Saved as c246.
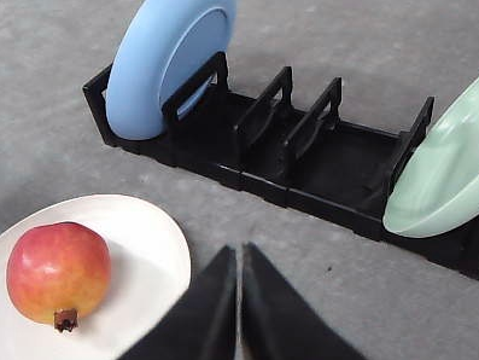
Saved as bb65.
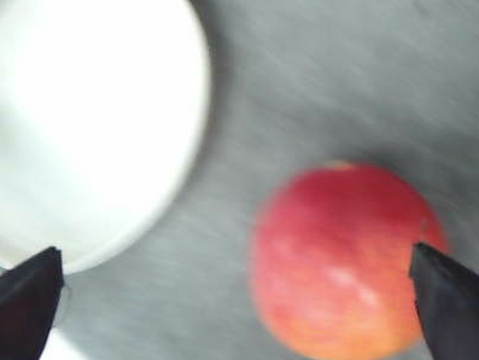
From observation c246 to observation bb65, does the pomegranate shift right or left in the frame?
right
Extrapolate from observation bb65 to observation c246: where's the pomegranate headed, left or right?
left
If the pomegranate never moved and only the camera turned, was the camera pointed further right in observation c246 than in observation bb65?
yes
